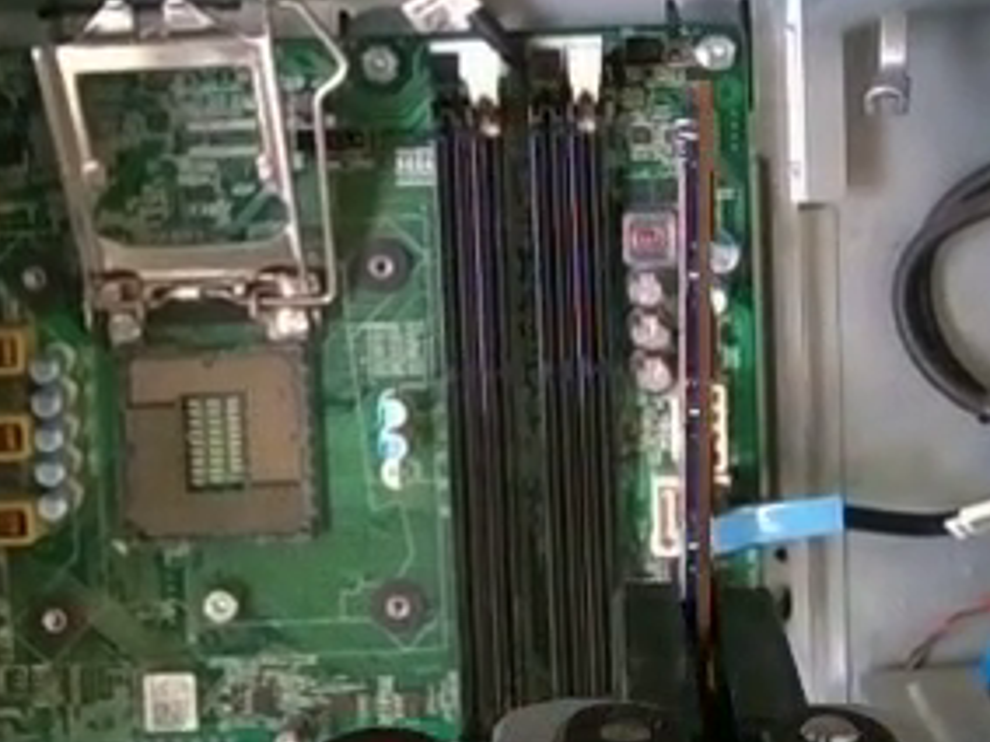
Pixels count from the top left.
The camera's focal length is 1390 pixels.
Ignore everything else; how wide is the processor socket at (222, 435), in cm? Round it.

It's about 4 cm across.

